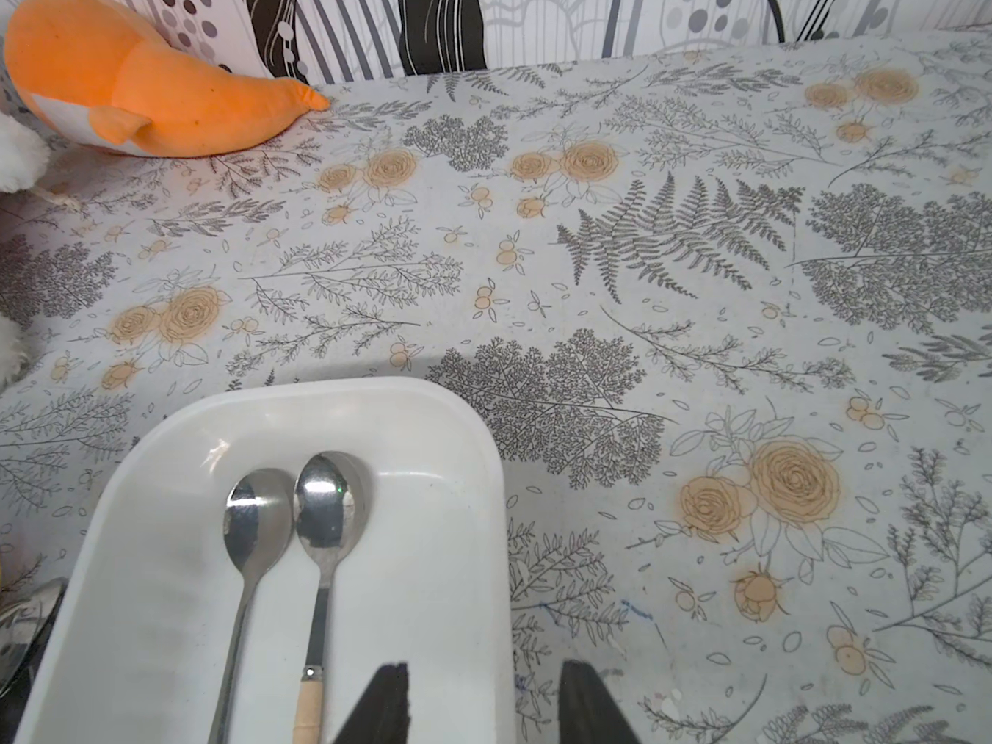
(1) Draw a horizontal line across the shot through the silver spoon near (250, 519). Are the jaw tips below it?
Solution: Yes.
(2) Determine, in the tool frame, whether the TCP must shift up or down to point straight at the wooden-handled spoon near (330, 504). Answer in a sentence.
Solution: To aim directly at the wooden-handled spoon near (330, 504), the end effector must shift, in its own frame, down.
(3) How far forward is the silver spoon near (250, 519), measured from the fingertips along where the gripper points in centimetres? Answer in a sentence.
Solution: In the pointing direction, the distance still to close between the jaws and the silver spoon near (250, 519) is 12.2 cm.
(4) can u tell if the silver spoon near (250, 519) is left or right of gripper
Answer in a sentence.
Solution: To bring the tool in line with the silver spoon near (250, 519), nudge it left.
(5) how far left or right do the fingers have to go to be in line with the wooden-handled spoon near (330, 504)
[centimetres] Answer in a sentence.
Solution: Compared with the fingertips, the wooden-handled spoon near (330, 504) sits off to the side by 7.3 cm left.
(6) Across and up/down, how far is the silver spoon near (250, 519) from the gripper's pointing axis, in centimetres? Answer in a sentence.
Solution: Aligning the claw with the silver spoon near (250, 519) in the gripper frame takes 11.1 cm left and 5.8 cm down.
